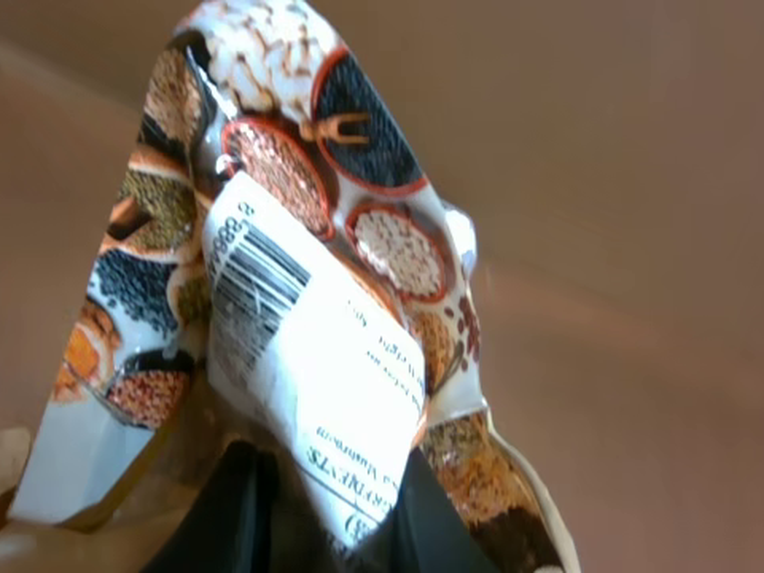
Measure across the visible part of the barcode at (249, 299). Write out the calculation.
Actual size ≈ 1.3 cm
Opposite edges: (218, 279), (281, 320)
Size in the image = sqrt((281 - 218)^2 + (320 - 279)^2) = 75 px
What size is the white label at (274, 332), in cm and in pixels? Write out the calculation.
Actual size ≈ 4.8 cm
Opposite edges: (205, 258), (403, 470)
Size in the image = sqrt((403 - 205)^2 + (470 - 258)^2) = 290 px
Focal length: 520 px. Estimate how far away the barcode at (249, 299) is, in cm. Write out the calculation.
Distance = focal length * actual size / size in the image = 520 * 1.3 / 75 = 9.0 cm
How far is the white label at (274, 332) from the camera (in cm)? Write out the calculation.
Distance = focal length * actual size / size in the image = 520 * 4.8 / 290 = 8.6 cm
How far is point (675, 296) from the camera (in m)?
0.710
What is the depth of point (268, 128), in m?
0.098
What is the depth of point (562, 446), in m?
0.660
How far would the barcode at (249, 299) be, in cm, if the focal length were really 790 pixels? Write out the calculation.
Distance = focal length * actual size / size in the image = 790 * 1.3 / 75 = 13.7 cm
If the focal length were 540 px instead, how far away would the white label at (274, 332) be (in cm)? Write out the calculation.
Distance = focal length * actual size / size in the image = 540 * 4.8 / 290 = 8.9 cm
